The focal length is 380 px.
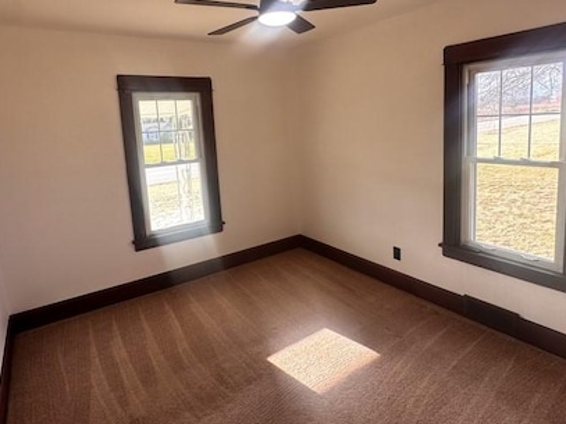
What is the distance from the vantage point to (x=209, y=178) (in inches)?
156

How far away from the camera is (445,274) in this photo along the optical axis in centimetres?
321

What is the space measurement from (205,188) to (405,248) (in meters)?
2.04

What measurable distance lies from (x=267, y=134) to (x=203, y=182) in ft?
3.00

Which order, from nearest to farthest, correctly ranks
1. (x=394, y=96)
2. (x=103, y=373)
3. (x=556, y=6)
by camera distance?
1. (x=556, y=6)
2. (x=103, y=373)
3. (x=394, y=96)

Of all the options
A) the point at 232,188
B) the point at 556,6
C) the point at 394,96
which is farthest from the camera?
the point at 232,188

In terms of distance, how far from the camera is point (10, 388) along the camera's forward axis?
2.60 m

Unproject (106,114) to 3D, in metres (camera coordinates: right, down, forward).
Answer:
(-1.55, -0.87, 3.28)

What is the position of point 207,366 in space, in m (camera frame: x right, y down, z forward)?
(-0.51, 1.02, 2.73)

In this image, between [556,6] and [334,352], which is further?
[334,352]

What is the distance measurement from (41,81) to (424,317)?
3.59m

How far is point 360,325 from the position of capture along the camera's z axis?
3.09 meters

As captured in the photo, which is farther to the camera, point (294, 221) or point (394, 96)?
point (294, 221)

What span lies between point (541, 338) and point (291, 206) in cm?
272

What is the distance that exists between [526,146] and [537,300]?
104 cm

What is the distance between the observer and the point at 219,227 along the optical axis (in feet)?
13.5

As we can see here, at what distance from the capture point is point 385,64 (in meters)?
3.23

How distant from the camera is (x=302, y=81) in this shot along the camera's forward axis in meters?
4.22

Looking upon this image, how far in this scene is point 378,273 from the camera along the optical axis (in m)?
3.80

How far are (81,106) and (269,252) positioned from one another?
8.14ft

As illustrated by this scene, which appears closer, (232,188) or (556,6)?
(556,6)

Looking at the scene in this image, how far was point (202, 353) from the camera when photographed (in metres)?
2.87

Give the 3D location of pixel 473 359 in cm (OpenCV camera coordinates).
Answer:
(124, 94, 265)
